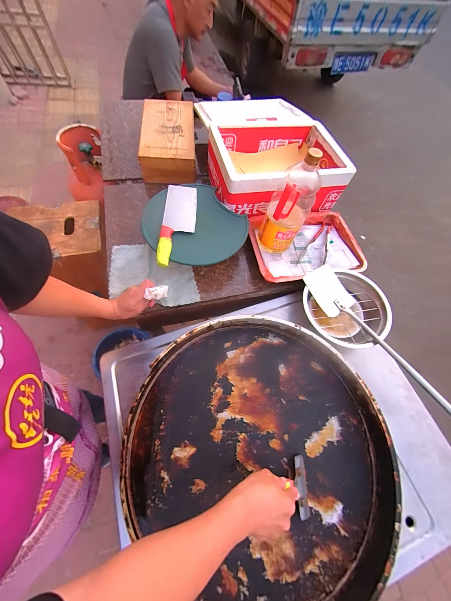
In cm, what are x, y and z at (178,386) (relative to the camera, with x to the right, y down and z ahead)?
(-11.1, 20.3, 50.7)

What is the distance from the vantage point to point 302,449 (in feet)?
1.519

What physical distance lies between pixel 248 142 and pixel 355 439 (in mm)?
950

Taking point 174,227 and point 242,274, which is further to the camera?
point 242,274

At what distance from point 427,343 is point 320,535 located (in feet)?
5.629

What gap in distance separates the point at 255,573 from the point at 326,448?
246 millimetres

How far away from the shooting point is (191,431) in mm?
471

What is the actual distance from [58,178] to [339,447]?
2422mm

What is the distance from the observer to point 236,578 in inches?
14.92

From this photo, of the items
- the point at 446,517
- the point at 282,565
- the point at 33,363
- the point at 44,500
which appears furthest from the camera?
the point at 446,517

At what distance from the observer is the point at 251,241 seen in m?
0.673

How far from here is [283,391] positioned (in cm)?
51.0

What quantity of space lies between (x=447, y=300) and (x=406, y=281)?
0.295 metres

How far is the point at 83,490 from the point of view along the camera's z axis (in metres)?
0.498

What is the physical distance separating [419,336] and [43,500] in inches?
83.72

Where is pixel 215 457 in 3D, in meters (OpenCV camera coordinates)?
(-0.020, 0.332, 0.455)

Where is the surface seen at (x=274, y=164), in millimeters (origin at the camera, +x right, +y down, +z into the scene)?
(195, -542, 855)

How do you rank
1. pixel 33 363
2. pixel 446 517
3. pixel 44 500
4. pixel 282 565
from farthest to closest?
pixel 446 517, pixel 282 565, pixel 44 500, pixel 33 363

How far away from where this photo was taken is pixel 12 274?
28.3cm

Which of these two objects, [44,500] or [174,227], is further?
[174,227]

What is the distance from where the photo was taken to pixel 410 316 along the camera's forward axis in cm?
167.2

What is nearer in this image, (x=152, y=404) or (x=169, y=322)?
(x=152, y=404)

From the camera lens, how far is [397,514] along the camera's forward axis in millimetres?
382
